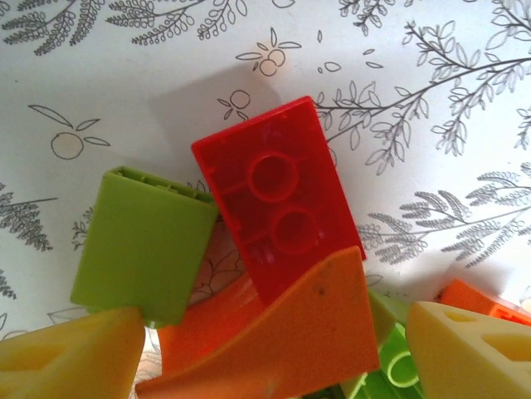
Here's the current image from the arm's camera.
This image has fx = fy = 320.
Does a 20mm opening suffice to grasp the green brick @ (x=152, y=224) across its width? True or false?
False
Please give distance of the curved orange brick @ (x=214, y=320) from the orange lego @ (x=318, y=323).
About 35mm
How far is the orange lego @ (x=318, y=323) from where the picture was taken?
About 86mm
